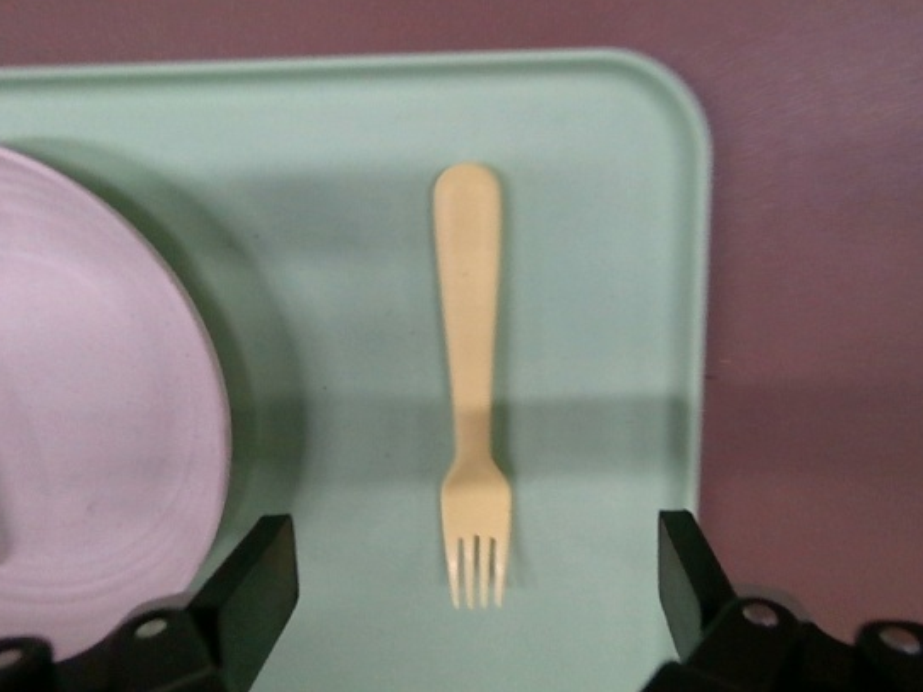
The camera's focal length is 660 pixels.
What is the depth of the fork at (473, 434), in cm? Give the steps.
Real span ≈ 16.8 cm
Edge pixels: (466, 163), (478, 605)
Apparent span = √((478 - 466)² + (605 - 163)²) = 442 px
Depth = focal length × real span / apparent span = 660 × 16.8 / 442 = 25.1 cm
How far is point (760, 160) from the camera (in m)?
0.22
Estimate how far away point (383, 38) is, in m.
0.22
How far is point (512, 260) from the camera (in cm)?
22.7
